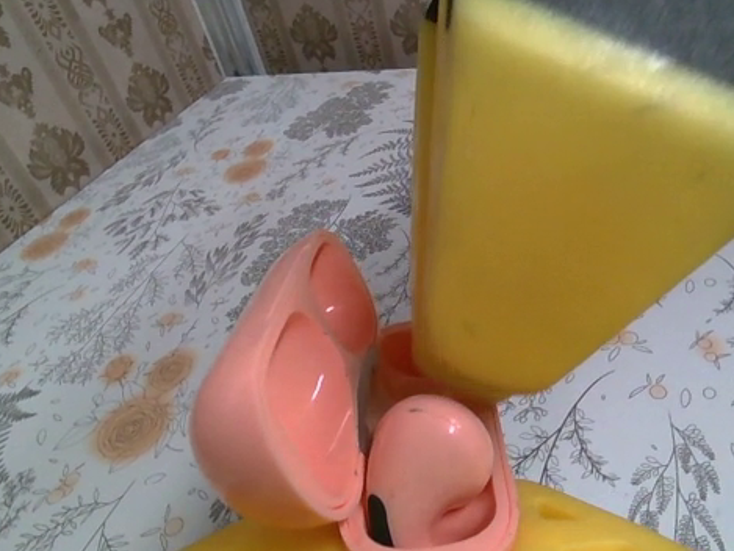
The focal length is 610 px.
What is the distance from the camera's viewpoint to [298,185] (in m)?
0.52

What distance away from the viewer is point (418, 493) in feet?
0.22

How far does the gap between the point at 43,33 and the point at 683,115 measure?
0.70 metres

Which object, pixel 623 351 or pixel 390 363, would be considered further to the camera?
pixel 623 351

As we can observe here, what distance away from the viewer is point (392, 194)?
1.558 feet

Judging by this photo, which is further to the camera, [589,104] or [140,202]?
[140,202]

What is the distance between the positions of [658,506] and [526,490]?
19.8 cm

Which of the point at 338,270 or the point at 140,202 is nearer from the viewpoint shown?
the point at 338,270

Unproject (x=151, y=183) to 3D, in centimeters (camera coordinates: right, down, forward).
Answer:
(-20.2, -8.6, 59.3)

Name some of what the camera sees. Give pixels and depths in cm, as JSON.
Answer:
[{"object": "lid", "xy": [287, 385], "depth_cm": 6.9}, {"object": "seated earbud", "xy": [435, 471], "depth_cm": 6.7}]

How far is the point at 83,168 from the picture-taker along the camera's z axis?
2.184 feet

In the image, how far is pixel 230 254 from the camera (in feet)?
1.52

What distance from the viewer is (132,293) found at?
45.6cm

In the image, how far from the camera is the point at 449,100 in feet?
0.17

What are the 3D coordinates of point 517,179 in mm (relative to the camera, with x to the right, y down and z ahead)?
(13, -9, 54)

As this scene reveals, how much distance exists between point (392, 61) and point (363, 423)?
724 millimetres

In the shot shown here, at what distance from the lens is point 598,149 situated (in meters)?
0.05
